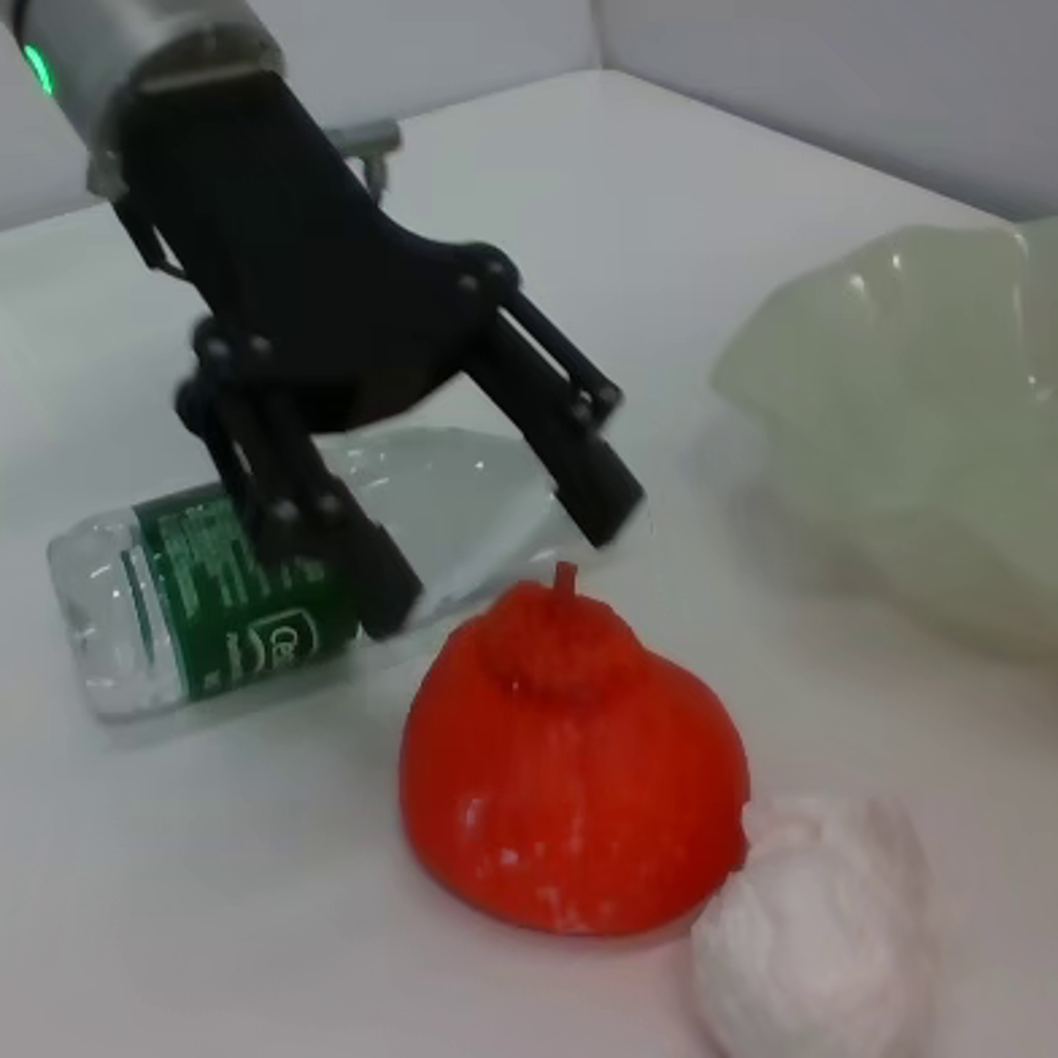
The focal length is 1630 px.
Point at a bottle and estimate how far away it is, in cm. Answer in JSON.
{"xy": [225, 597], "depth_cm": 46.9}
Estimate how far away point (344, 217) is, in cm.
39.8
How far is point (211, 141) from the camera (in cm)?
40.3
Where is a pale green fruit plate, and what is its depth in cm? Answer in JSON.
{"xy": [951, 414], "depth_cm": 55.2}
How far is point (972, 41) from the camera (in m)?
0.705
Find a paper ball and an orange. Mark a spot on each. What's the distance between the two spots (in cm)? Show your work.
Paper ball: pixel (816, 932), depth: about 33.2 cm
Orange: pixel (573, 770), depth: about 37.5 cm
Offset in the image plane: about 4.8 cm
Depth offset = 37.5 - 33.2 = 4.3 cm
Distance = sqrt(offset in the image plane^2 + depth offset^2) = sqrt(4.8^2 + 4.3^2) = 6.4 cm
